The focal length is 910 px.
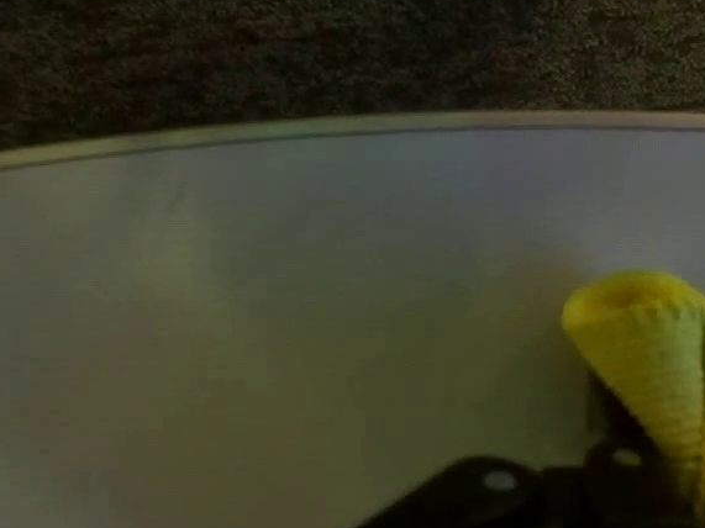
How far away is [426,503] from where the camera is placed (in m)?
0.11

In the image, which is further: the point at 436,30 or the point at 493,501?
the point at 436,30

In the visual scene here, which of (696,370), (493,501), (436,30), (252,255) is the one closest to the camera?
(493,501)

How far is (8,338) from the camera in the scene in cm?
17.1

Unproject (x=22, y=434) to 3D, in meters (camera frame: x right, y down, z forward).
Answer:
(-0.059, 0.031, 0.174)

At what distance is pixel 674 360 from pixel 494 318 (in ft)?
0.12

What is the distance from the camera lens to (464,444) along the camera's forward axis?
0.17m

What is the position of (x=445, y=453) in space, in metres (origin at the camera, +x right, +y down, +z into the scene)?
(0.018, 0.036, 0.171)

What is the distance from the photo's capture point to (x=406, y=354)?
16.9 cm

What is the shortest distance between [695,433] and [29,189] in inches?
4.70

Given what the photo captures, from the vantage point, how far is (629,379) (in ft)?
0.48

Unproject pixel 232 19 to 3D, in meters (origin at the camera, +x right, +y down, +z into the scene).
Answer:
(-0.102, -0.216, 0.832)

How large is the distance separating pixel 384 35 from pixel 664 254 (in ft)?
2.29

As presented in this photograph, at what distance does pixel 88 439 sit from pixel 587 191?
0.335 ft

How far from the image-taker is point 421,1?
824 millimetres

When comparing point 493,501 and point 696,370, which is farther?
point 696,370

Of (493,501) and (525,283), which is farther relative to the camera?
(525,283)

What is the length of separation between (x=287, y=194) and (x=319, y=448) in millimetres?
48

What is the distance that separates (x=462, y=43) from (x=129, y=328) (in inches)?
27.79

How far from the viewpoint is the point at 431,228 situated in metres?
0.17

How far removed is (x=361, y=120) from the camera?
6.45 inches

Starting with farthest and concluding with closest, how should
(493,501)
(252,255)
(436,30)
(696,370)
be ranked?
(436,30), (252,255), (696,370), (493,501)

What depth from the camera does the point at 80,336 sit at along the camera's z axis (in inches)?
6.72
